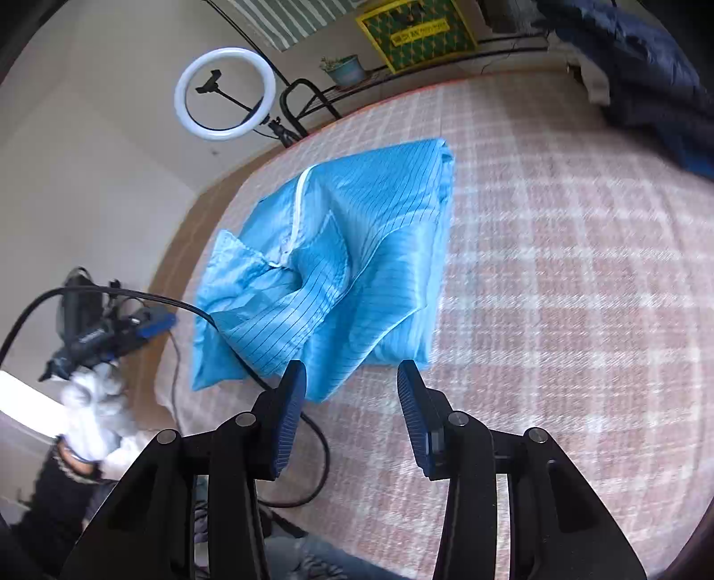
The real-world distance between the spot at (235, 116) and the spot at (488, 116) is approximately 1843 mm.
Between the spot at (315, 453) and the spot at (334, 422), the distance is 33 mm.
In this photo, of the spot at (515, 88) and the spot at (231, 162), the one closer to the camera is the spot at (515, 88).
In this image, the depth of the spot at (315, 453) is roughly 201 mm.
